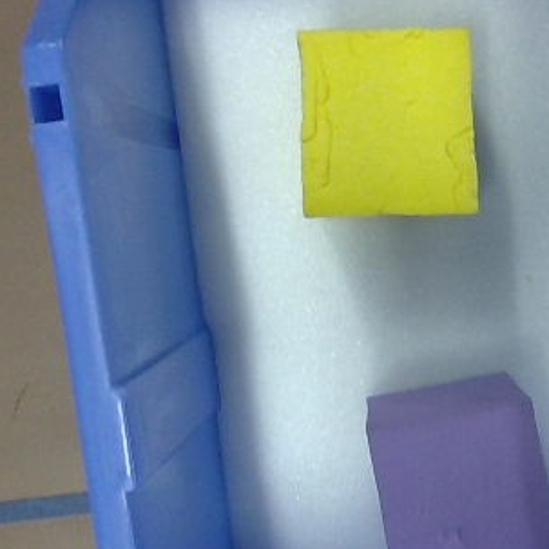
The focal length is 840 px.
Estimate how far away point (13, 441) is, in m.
0.38
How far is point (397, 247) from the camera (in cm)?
34.0
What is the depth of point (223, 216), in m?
0.34
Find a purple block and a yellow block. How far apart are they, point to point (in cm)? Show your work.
Purple block: at (468, 513), depth ≈ 28.7 cm
Yellow block: at (386, 127), depth ≈ 27.8 cm
Gap across the image ≈ 13.4 cm
Depth gap = 28.7 - 27.8 = 0.9 cm
Straight-line distance = √(gap across the image² + depth gap²) = √(13.4² + 0.9²) = 13.4 cm
